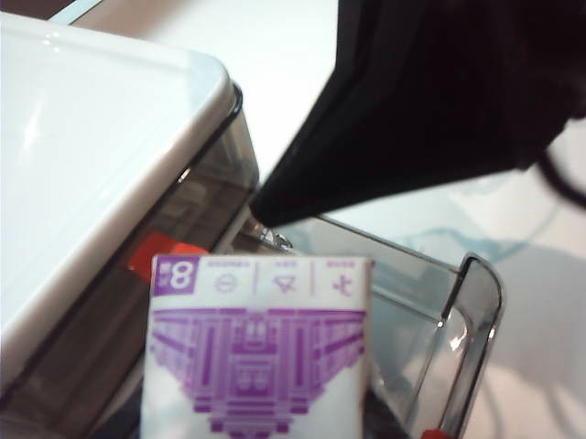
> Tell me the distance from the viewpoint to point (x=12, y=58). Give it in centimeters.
15.1
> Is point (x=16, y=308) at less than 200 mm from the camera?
yes
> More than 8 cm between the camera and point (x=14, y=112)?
yes
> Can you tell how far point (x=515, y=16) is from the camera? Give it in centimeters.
10.0
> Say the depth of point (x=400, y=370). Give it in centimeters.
22.1
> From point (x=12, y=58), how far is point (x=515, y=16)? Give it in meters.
0.165
